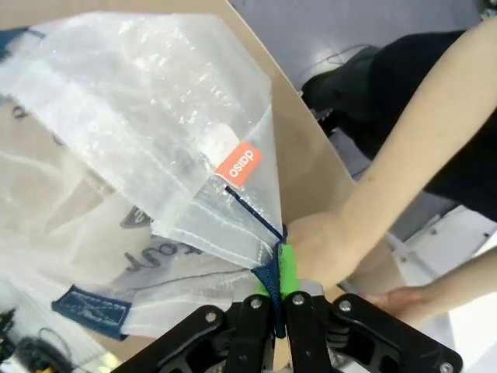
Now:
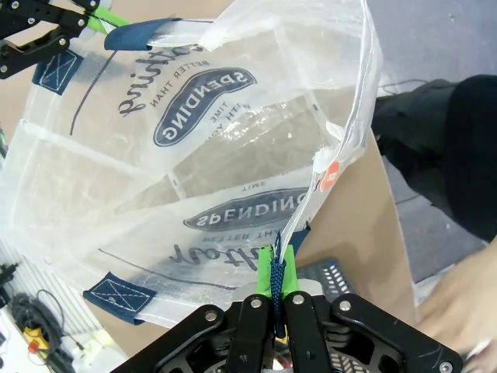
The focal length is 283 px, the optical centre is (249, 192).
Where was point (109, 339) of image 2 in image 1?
[114, 360]
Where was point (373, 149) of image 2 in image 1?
[310, 116]
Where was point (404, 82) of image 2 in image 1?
[348, 50]
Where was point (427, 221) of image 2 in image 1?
hidden
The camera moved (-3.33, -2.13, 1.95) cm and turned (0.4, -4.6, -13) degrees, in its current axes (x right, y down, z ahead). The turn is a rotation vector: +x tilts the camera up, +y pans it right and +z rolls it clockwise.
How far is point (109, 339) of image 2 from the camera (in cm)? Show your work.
In image 1: (114, 360)
Lens distortion: too large to triangulate
Estimated depth ~ 67.5 cm
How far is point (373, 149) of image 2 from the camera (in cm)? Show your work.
In image 1: (310, 116)
Lens distortion: too large to triangulate
Estimated depth ~ 37.3 cm
